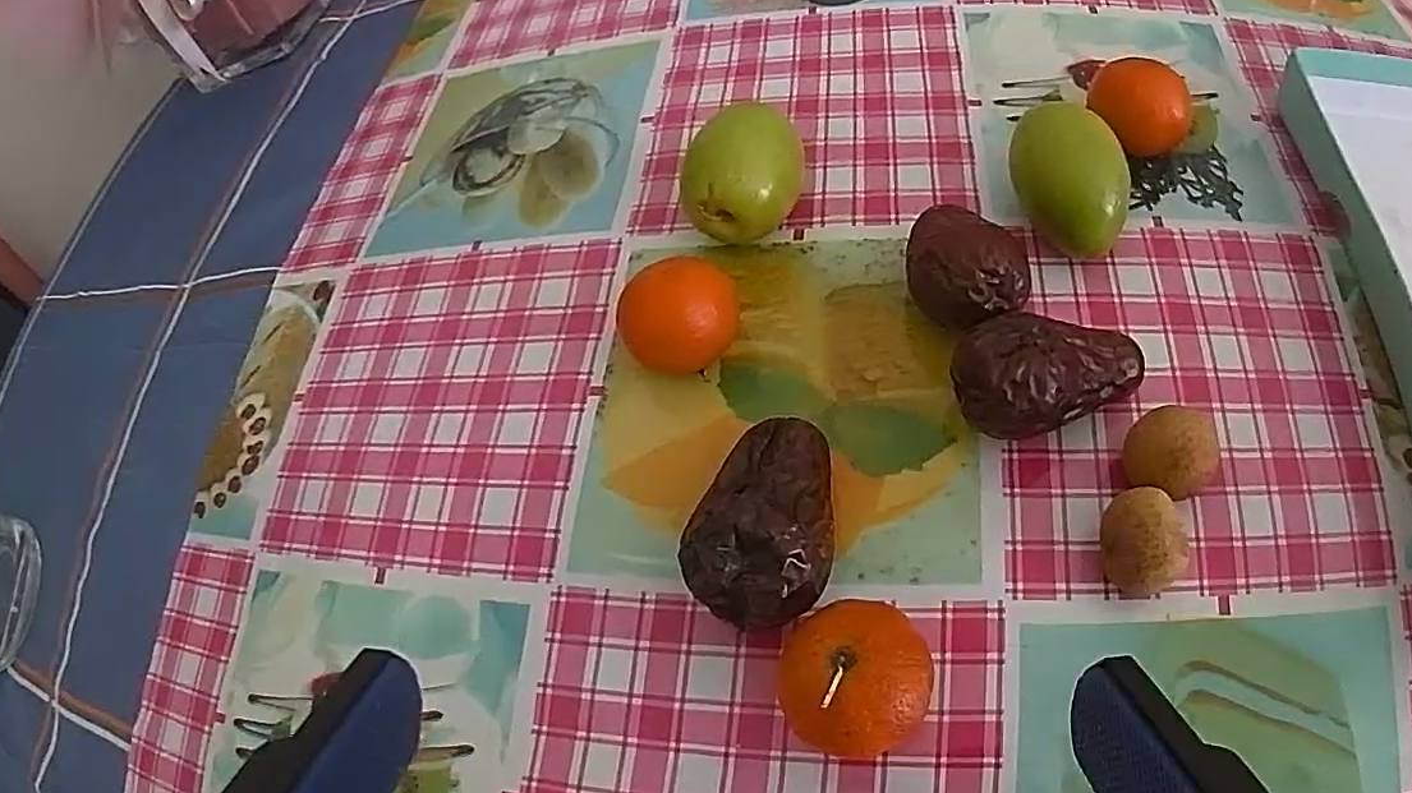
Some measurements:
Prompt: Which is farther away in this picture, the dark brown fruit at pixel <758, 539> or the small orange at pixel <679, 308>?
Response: the small orange

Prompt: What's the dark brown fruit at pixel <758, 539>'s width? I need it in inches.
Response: 1.4 inches

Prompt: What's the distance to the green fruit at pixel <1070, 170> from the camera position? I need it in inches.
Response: 8.3 inches

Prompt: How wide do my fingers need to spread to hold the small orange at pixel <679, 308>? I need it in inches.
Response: 1.4 inches

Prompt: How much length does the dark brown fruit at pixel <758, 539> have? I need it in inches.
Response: 2.1 inches

